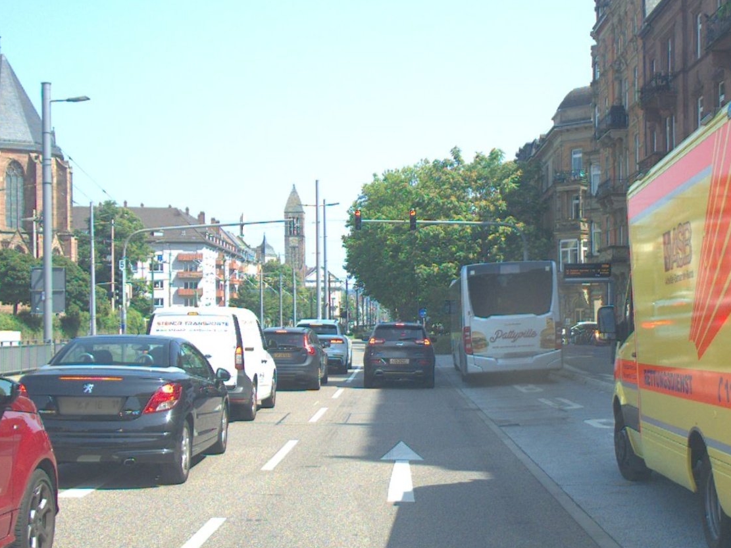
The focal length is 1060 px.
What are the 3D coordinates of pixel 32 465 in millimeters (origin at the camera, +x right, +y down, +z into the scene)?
(-1938, 1065, 6253)

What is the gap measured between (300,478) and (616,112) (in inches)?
2058

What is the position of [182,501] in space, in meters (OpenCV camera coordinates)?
(-1.61, 1.90, 9.35)

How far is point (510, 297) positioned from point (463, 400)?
5.08m

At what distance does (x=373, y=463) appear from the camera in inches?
472

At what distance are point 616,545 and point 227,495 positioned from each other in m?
3.78

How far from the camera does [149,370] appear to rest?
10507 mm

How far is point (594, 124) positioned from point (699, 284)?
6353 centimetres

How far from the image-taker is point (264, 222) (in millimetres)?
44158

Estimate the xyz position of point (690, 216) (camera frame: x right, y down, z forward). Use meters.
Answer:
(2.03, -0.35, 6.58)

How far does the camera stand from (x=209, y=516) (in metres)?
8.56

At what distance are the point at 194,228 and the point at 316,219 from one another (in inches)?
864

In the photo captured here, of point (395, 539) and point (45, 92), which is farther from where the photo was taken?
point (45, 92)

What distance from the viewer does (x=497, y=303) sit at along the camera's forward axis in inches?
1057

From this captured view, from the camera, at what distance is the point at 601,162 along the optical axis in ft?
221

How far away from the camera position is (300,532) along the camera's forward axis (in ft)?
25.9

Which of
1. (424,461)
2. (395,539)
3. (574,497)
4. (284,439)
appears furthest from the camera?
(284,439)

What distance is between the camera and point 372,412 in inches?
756

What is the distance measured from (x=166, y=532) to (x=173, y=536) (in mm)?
242

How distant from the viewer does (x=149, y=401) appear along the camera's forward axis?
10121mm

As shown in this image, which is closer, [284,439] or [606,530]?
[606,530]

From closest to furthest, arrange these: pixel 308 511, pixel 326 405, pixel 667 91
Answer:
pixel 308 511 → pixel 326 405 → pixel 667 91
